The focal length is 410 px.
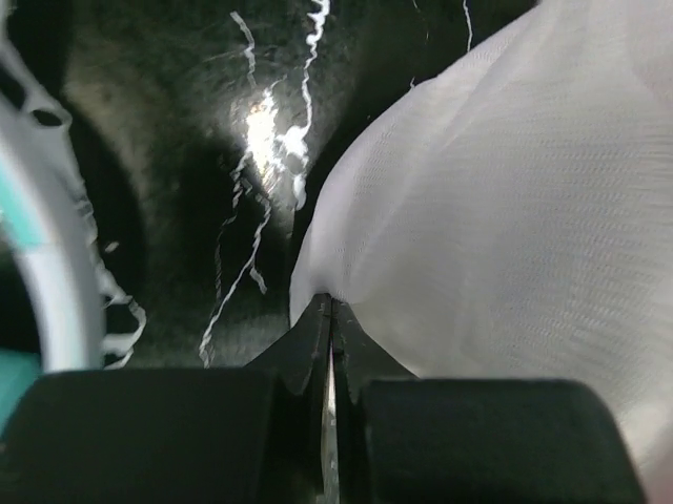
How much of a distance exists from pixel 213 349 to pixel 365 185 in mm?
78

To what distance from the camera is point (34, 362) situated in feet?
0.35

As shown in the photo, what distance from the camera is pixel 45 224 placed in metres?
0.08

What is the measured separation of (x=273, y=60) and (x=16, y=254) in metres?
0.09

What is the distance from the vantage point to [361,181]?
0.14m

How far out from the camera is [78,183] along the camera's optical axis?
0.369 feet

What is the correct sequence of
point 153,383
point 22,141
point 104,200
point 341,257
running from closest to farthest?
point 153,383 → point 22,141 → point 104,200 → point 341,257

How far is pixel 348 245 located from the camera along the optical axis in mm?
139

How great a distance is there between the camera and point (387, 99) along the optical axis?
13.5cm

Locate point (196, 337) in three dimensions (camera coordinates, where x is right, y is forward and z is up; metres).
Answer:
(-0.049, 0.141, -0.028)

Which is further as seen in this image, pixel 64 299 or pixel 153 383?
pixel 64 299

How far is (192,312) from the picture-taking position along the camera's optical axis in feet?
0.45

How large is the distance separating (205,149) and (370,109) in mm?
54

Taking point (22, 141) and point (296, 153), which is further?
point (296, 153)

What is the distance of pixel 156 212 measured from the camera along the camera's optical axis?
12.3 centimetres

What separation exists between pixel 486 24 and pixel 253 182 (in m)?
0.10

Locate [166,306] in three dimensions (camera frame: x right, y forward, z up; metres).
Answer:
(-0.056, 0.134, -0.016)
